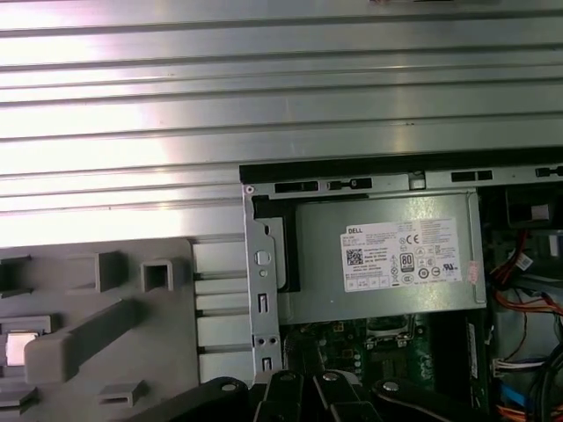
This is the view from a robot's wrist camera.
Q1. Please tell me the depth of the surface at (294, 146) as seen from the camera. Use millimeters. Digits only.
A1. 386

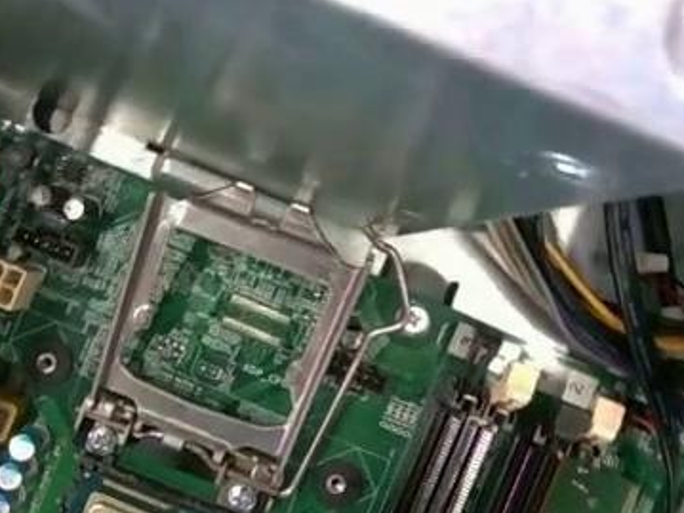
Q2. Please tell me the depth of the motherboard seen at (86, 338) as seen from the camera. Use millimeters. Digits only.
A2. 178

